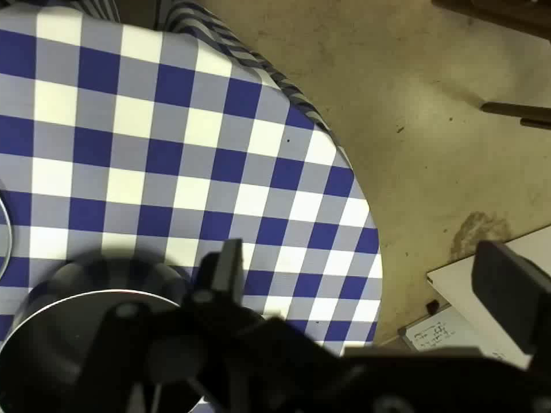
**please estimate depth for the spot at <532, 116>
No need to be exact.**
1.19m

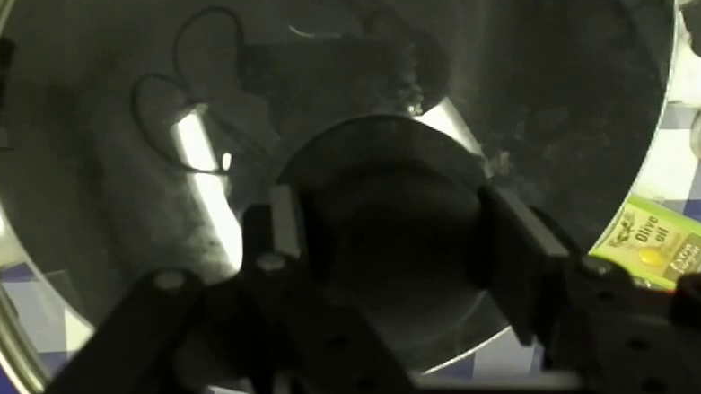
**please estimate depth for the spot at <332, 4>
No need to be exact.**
0.19m

